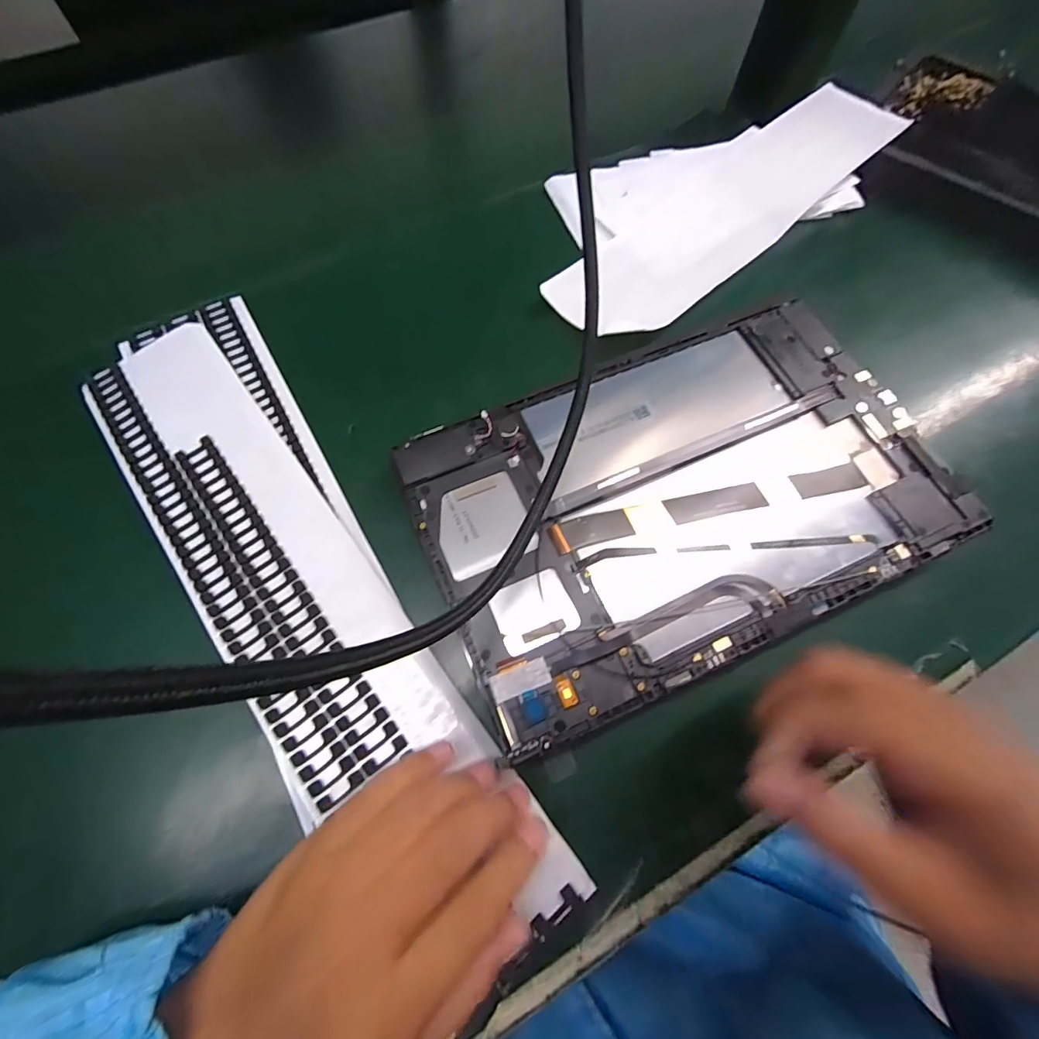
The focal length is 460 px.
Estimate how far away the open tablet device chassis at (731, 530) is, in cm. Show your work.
Opposite edges: (463, 647), (917, 427)
Real size ≈ 23.3 cm
Size in the image = sqrt((917 - 463)^2 + (647 - 427)^2) = 504 px
Distance = focal length * real size / size in the image = 460 * 23.3 / 504 = 21.3 cm
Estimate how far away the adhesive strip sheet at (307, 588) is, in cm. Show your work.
Opposite edges: (155, 326), (530, 953)
Real size ≈ 34.5 cm
Size in the image = sqrt((530 - 155)^2 + (953 - 326)^2) = 731 px
Distance = focal length * real size / size in the image = 460 * 34.5 / 731 = 21.7 cm
